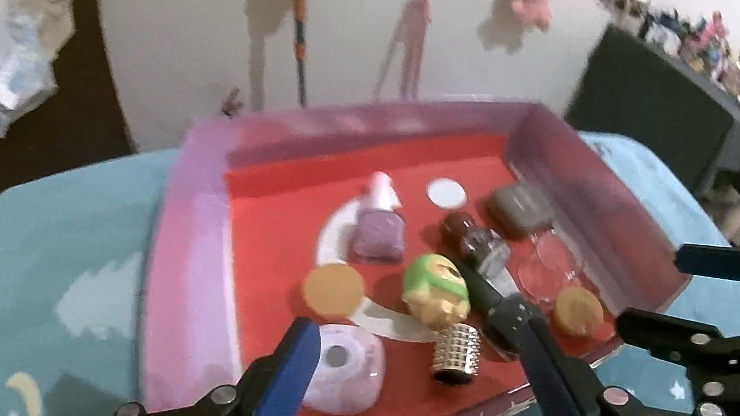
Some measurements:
If the photo were flipped horizontally, which side would the orange ball be on, left or right? Left.
If this photo were mirrored left-to-right, would the orange disc appear on the left or right of the studded silver cylinder at column 456, row 354? Right.
Measuring horizontal pixel position from the image's left edge, is the studded silver cylinder at column 456, row 354 farther from that edge than the orange disc? Yes.
